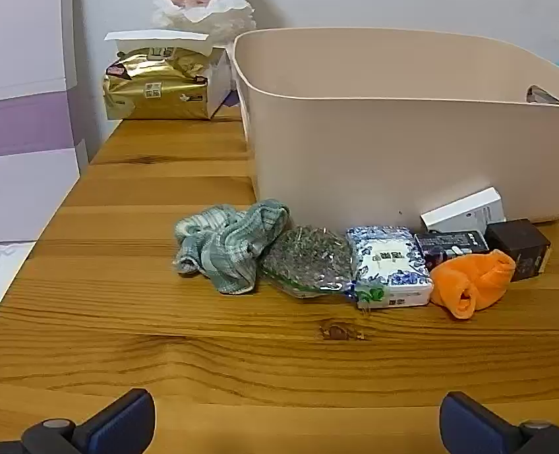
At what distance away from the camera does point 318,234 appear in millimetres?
324

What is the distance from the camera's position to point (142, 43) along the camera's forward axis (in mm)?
547

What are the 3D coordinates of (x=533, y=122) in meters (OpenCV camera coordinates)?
(0.176, -0.077, 0.309)

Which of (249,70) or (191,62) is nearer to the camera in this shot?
(249,70)

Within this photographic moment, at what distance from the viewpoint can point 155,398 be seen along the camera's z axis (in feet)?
0.838

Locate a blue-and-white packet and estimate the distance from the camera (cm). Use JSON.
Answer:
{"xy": [390, 263], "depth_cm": 31.2}

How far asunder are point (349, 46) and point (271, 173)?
214mm

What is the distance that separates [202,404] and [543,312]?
0.234 m

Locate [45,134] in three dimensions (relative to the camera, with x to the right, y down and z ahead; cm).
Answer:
(-36.4, -15.0, 70.0)

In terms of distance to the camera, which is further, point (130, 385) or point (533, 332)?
point (533, 332)

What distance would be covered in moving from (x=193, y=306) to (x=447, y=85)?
0.363 metres

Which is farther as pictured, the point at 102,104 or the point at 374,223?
the point at 102,104

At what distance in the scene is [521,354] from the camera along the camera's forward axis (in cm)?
27.5

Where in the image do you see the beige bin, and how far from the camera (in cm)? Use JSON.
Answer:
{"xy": [416, 138], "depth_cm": 30.6}

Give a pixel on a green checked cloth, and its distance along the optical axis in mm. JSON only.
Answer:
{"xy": [229, 244], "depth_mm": 302}

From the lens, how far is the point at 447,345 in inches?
11.17

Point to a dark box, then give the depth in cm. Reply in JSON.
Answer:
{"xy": [519, 247], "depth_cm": 31.3}

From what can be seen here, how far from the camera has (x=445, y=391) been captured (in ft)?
0.840

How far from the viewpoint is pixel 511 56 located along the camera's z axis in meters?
0.461

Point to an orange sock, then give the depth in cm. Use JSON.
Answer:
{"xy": [472, 277], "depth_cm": 30.2}

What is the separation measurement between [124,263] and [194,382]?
0.127m

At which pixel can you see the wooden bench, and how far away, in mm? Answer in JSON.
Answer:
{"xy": [232, 369], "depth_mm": 273}

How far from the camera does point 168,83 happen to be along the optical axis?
1.792ft
